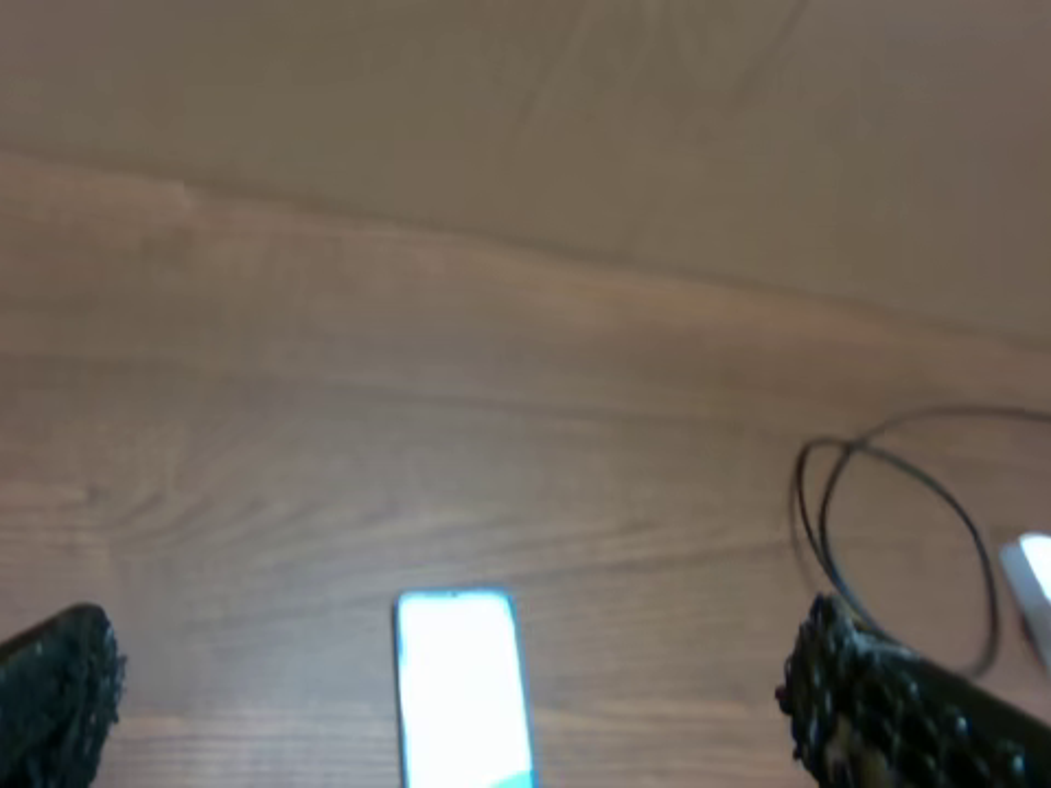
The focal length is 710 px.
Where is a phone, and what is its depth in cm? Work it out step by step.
Pixel: (460, 697)
Endpoints: (400, 694), (524, 685)
Apparent size = √((524 − 400)² + (694 − 685)²) = 124 px
Physical size ≈ 7.6 cm
Depth = focal length × physical size / apparent size = 710 × 7.6 / 124 = 43.5 cm
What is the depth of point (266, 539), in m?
0.432
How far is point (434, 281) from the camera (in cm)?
57.6
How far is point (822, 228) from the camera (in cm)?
64.2
